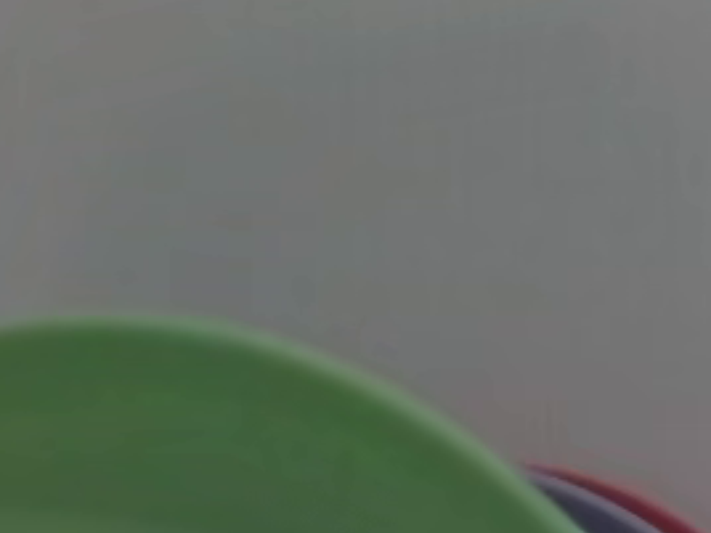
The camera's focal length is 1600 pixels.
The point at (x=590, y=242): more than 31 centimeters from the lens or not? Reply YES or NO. YES
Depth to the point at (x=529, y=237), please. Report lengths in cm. 42.2 centimeters
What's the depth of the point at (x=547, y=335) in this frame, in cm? 41.7 centimeters
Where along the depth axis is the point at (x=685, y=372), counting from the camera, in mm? 410 millimeters
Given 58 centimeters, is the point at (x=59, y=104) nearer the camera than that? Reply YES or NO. YES
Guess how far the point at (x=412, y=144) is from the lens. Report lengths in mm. 429 millimeters
